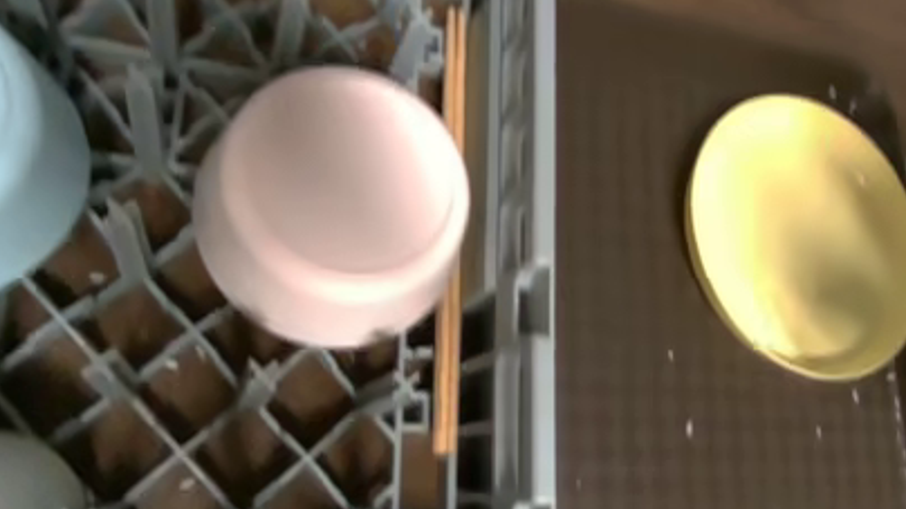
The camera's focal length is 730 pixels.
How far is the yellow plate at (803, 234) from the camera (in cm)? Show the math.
True size ~ 18.6 cm
Edge pixels: (737, 106), (869, 371)
Apparent size = sqrt((869 - 737)**2 + (371 - 106)**2) = 296 px
Distance from the camera = focal length * true size / apparent size = 730 * 18.6 / 296 = 45.9 cm
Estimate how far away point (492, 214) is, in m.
0.345
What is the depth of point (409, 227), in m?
0.286
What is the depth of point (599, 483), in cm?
39.2
